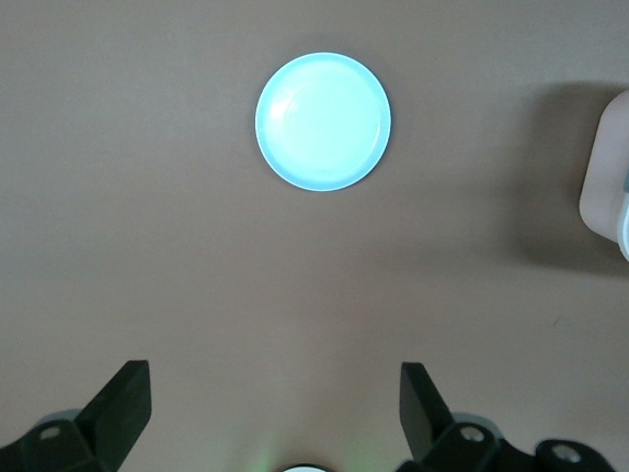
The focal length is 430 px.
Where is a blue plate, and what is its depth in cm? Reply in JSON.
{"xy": [323, 111], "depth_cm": 59.2}
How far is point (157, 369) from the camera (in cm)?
70.5
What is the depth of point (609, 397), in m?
0.646
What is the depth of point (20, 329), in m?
0.712
